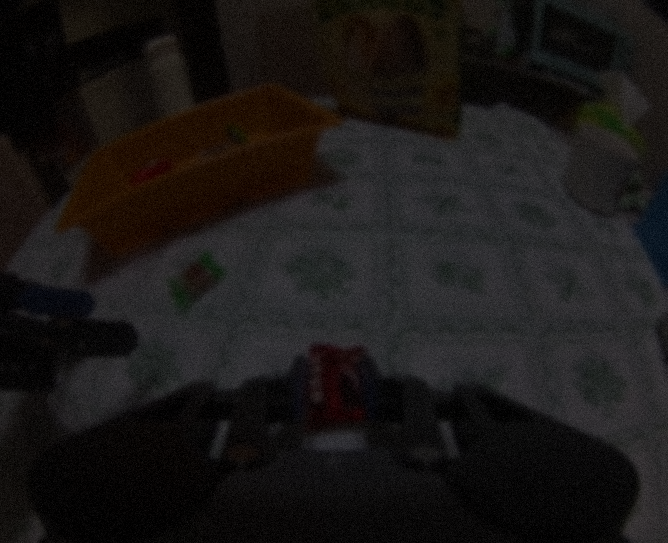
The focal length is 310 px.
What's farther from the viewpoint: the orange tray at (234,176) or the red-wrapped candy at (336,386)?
the orange tray
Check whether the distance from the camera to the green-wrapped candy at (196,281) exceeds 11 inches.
no
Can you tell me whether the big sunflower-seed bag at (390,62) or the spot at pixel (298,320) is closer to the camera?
the spot at pixel (298,320)
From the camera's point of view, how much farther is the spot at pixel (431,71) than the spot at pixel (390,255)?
approximately 3 inches
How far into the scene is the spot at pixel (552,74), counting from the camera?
approximately 26 inches
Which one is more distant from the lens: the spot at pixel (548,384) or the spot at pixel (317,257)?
the spot at pixel (317,257)
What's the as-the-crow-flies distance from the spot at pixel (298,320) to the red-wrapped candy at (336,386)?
approximately 3 inches
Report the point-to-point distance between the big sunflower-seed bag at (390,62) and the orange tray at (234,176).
approximately 10 inches
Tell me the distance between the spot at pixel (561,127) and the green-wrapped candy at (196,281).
approximately 48 inches
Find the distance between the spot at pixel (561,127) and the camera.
approximately 31 inches
